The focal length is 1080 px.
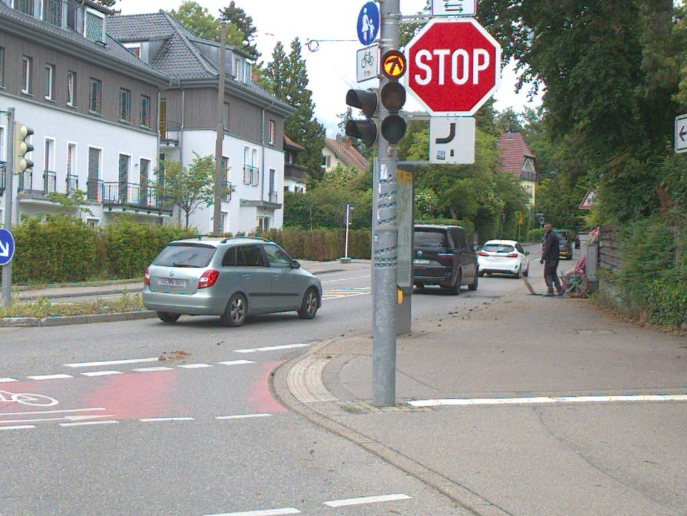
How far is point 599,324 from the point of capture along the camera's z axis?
19.0m

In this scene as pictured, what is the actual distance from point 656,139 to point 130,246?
783 inches

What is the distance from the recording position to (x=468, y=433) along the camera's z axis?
8751 mm

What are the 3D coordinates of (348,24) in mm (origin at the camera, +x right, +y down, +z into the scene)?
(45, -2119, 10317)

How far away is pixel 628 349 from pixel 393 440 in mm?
7464

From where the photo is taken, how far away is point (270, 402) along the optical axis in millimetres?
10392

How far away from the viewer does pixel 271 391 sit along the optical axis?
11.3 m

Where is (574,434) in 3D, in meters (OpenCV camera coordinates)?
(1.84, 1.34, 8.87)

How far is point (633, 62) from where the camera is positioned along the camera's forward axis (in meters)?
20.1

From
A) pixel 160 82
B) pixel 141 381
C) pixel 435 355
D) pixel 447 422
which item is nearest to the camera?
pixel 447 422

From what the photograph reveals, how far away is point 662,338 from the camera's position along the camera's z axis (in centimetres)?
1625

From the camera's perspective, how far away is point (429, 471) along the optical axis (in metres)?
7.40

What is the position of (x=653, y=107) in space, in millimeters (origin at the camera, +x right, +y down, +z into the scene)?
(5994, -2791, 21596)

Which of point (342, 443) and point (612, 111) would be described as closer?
point (342, 443)

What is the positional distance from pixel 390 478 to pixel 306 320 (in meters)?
13.3

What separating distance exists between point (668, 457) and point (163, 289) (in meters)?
11.4

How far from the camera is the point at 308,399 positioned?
420 inches

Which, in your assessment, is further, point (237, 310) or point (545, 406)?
point (237, 310)

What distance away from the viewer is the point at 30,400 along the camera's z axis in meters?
9.98

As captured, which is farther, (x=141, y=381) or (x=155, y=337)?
(x=155, y=337)

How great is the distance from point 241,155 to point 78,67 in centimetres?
1818

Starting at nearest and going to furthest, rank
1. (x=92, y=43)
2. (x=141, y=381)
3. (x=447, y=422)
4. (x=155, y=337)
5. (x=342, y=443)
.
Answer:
1. (x=342, y=443)
2. (x=447, y=422)
3. (x=141, y=381)
4. (x=155, y=337)
5. (x=92, y=43)

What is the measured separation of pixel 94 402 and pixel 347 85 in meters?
3.70
